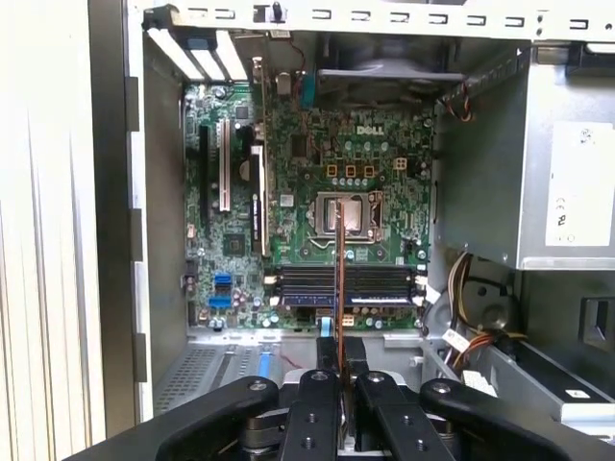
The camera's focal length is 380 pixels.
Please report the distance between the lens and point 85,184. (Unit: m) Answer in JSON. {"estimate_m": 0.384}
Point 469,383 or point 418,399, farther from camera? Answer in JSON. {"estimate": "point 469,383"}
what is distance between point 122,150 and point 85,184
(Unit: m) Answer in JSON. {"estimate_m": 0.205}
